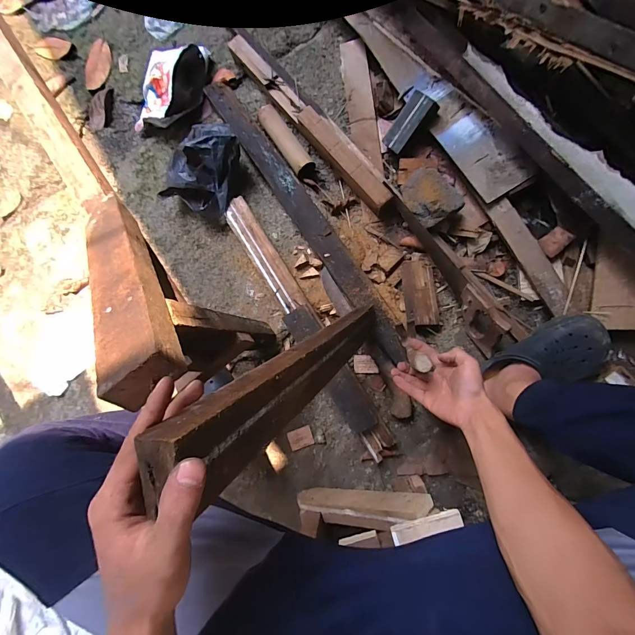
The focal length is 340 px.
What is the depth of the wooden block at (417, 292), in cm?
74.4
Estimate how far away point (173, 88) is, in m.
0.77
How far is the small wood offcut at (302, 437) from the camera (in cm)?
76.5
